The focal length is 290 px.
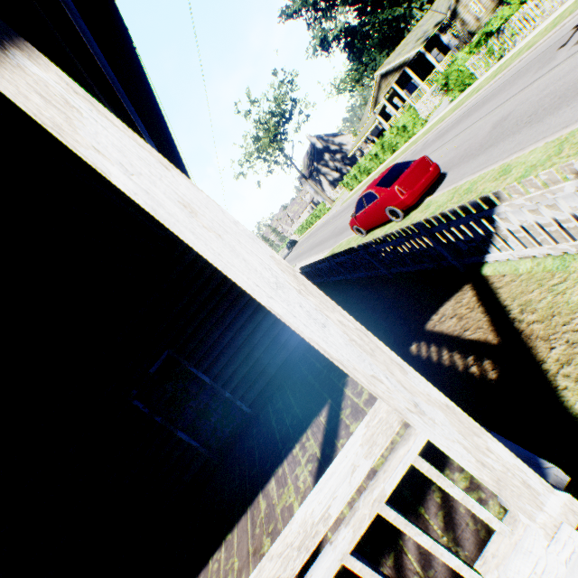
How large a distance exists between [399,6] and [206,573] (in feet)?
253

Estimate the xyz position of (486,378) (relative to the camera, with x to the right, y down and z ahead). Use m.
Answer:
(2.36, 1.07, 3.45)

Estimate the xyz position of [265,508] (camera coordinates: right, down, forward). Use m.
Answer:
(-0.28, 2.65, 3.50)

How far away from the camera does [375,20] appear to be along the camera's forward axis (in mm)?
54062

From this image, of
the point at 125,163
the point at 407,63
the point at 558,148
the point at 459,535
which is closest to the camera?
the point at 125,163

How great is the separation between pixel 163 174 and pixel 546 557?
2.34m

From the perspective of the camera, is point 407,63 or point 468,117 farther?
point 407,63

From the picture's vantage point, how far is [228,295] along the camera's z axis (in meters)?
6.02

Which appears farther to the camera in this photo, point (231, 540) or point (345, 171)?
point (345, 171)

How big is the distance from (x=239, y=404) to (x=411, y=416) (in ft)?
17.5

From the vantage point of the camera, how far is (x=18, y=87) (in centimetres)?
101

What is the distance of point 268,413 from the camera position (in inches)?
218

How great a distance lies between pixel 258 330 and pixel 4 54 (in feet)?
17.7

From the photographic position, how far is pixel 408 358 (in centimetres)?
489

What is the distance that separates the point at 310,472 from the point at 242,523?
4.29 ft

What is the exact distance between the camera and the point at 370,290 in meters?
8.44

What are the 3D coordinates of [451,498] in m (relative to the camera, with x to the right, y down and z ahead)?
(1.06, 1.37, 1.89)

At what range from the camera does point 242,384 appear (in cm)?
605

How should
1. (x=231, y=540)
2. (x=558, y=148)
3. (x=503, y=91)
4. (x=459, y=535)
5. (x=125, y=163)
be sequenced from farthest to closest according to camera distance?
(x=503, y=91) > (x=558, y=148) > (x=231, y=540) > (x=459, y=535) > (x=125, y=163)

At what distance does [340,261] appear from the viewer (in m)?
9.66

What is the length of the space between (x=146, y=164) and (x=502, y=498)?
216 centimetres

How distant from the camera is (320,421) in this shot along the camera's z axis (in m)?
3.83

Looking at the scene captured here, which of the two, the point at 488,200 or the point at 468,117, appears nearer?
the point at 488,200
